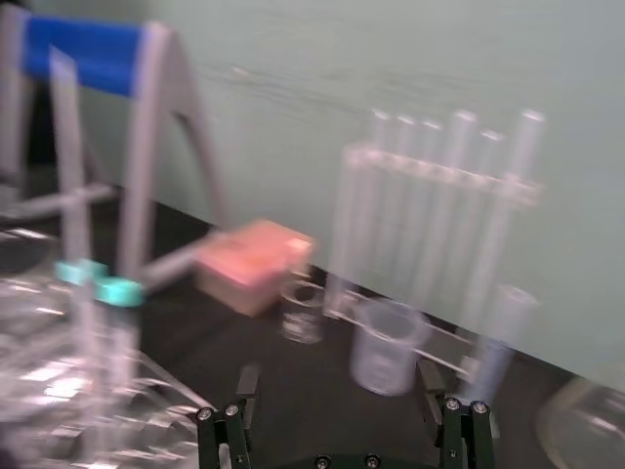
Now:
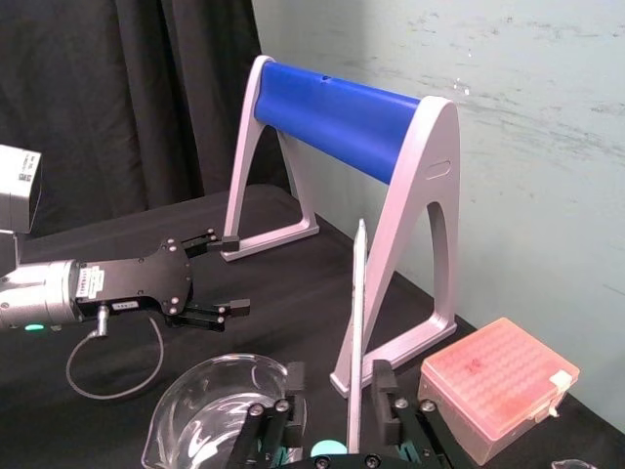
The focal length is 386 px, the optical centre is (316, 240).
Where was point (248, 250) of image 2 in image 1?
[36, 212]
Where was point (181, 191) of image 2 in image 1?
out of view
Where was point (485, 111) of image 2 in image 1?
[257, 86]
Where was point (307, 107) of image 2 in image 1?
[68, 51]
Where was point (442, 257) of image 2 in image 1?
[205, 170]
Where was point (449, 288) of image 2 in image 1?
[219, 201]
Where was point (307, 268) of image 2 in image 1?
[102, 221]
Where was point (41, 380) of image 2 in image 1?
out of view
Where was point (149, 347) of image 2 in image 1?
out of view
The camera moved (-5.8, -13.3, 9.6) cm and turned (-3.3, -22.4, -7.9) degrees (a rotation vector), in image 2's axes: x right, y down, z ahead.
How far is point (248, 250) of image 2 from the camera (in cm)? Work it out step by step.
Match in image 1: (36, 212)
Lens distortion: small
Without the rotation = (36, 212) rotated by (3.3, 22.4, 7.9) degrees = (228, 173)
Disparity in y = 173 - 250 = -77 px
Pixels from centre = 173 - 240 = -67 px
Depth = (focal length × move down - pixels from centre × move ahead) / disparity = (386 × (-13.3) - (-67) × 9.6) / (-77) = (-5133.8 - (-643.2)) / (-77) = -4490.6 / (-77) = 58.3 cm
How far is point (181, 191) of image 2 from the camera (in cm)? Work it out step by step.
Match in image 1: out of view, so can't triangulate
Depth ≈ 100.4 cm
